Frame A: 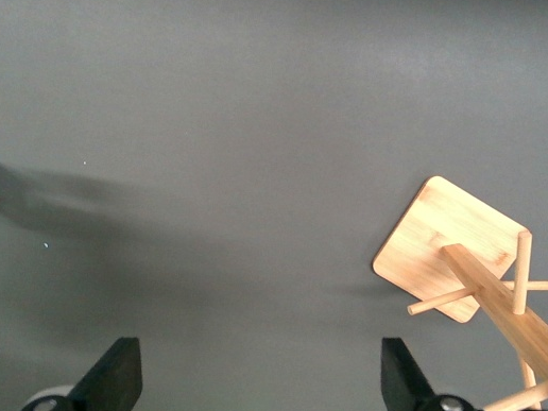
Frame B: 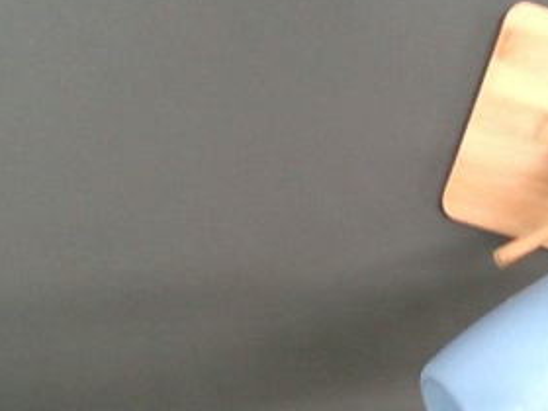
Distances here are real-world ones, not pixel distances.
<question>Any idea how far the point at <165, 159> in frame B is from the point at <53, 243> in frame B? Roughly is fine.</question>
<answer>The estimated distance from the point at <53, 243> in frame B to the point at <165, 159> in frame B is 5 inches.</answer>
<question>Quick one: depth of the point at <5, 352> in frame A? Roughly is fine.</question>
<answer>By my estimate, the point at <5, 352> in frame A is 27 inches from the camera.</answer>
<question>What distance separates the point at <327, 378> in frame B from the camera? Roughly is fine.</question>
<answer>The point at <327, 378> in frame B is at a depth of 24 inches.</answer>
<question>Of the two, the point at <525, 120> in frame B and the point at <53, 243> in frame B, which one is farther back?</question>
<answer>Looking at the point at <525, 120> in frame B and the point at <53, 243> in frame B, the one further back is the point at <53, 243> in frame B.</answer>
